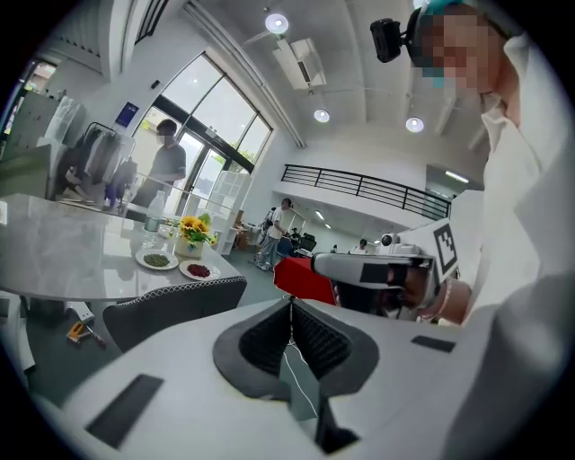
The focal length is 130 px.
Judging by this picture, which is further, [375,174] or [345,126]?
[345,126]

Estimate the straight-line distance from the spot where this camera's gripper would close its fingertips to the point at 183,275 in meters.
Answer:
0.468

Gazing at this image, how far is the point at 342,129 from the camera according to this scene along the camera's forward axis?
4.698 m

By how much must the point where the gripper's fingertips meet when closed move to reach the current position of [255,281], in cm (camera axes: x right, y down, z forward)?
(-62.5, 85.2, 213.8)

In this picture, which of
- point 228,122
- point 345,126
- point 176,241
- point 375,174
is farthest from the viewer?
point 345,126

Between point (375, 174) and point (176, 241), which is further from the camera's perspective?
point (375, 174)

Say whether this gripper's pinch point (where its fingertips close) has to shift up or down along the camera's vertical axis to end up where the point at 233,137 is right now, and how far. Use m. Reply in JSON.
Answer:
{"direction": "up", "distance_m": 2.954}

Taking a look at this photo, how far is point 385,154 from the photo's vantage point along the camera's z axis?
12.824 ft

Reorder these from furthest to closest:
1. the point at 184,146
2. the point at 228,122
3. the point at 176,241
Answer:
the point at 228,122, the point at 184,146, the point at 176,241

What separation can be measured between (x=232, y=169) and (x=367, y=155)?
472.5 centimetres

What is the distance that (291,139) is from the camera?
5.281m

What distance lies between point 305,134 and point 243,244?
5.472 metres

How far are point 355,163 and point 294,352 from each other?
17.754 ft

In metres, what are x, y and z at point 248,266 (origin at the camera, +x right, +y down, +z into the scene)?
(-0.938, 0.804, 2.867)

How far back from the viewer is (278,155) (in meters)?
5.049

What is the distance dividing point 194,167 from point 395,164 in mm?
6284

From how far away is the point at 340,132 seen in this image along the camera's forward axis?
4.723 meters

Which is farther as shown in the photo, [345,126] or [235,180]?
[345,126]

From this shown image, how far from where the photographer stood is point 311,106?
168.18 inches

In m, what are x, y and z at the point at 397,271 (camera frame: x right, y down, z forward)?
(0.113, 0.044, 0.119)

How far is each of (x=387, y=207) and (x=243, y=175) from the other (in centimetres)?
412.0

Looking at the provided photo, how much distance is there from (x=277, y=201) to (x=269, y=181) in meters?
1.040

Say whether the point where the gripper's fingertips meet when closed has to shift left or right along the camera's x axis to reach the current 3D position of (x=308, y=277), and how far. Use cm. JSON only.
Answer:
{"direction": "right", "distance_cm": 15.1}

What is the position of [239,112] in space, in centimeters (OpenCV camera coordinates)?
(-162.0, -371.1, 332.6)

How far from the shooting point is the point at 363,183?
4150 mm

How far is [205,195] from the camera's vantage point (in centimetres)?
352.0

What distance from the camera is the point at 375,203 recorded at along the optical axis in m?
3.737
